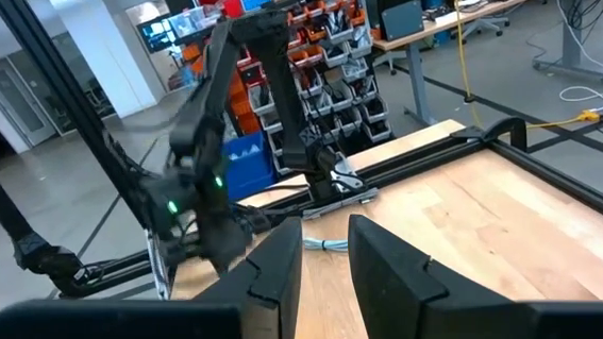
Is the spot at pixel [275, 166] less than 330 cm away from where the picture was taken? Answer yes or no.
yes
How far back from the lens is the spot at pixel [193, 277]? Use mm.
691 mm, roughly.
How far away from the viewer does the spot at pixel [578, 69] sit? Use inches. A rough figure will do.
Looks like 104 in.
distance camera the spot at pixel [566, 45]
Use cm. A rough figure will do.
Somewhere near 266 cm.
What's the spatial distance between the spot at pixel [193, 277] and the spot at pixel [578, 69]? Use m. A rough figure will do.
It's about 3.19 m.
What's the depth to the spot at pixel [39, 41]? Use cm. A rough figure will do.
That's 53 cm.
